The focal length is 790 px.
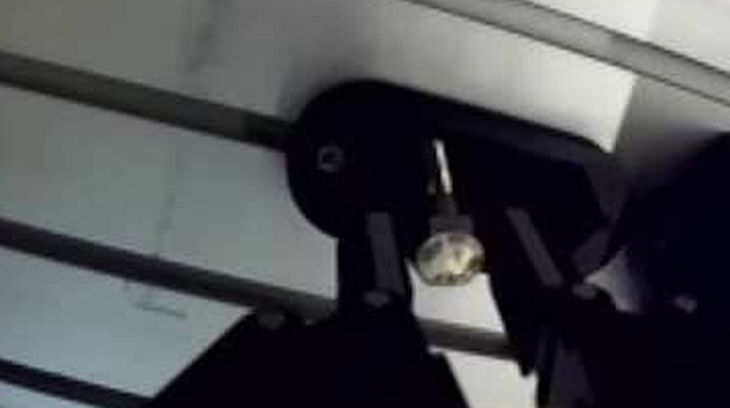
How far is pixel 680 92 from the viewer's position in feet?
0.74

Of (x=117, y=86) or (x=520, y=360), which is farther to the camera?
(x=117, y=86)

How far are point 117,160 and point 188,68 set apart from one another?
1.33 inches

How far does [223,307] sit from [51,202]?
0.06 metres

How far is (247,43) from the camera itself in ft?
0.68

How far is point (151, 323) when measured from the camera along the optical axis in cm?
23.3

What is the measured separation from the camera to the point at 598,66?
0.719 feet

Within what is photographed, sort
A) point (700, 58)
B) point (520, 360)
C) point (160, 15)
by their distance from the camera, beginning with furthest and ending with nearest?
point (700, 58) > point (160, 15) > point (520, 360)

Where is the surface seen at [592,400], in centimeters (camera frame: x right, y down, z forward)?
(3.3, 2.8, 10.8)

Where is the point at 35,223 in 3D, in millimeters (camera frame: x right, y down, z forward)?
(-97, 6, 217)

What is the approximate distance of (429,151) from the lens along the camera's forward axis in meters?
0.21

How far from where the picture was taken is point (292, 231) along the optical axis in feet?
0.74

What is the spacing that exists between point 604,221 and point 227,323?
11.7cm

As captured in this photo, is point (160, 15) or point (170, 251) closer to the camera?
point (160, 15)

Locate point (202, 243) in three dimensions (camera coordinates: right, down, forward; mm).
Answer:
(-47, 12, 225)

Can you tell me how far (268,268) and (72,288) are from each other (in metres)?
0.06

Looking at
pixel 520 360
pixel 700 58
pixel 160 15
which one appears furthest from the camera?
pixel 700 58

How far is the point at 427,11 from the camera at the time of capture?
209 millimetres

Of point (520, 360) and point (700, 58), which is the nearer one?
point (520, 360)

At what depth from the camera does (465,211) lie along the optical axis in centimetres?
21.1

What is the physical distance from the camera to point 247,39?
0.21m

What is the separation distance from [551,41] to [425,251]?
8.0 cm

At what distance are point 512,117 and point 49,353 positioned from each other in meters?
0.16
